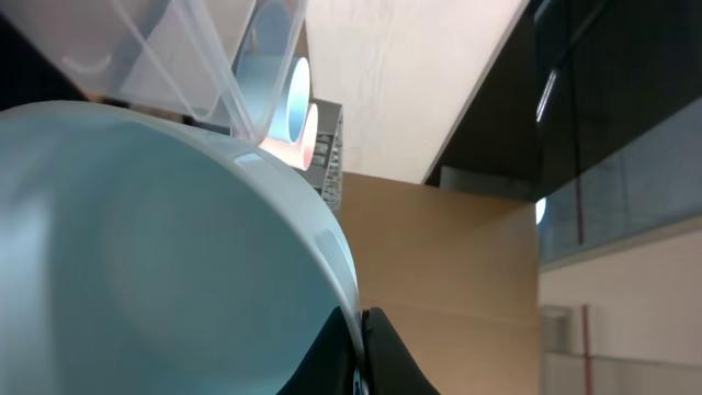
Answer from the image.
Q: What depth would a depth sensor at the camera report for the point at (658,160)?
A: 173.7 cm.
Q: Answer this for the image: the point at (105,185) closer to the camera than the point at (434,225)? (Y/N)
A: Y.
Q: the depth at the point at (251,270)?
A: 12.6 cm.
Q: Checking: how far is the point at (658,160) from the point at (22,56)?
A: 228.8 cm.
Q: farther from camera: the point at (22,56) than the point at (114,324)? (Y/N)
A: Y.
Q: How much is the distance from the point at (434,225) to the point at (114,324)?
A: 115.5 cm.
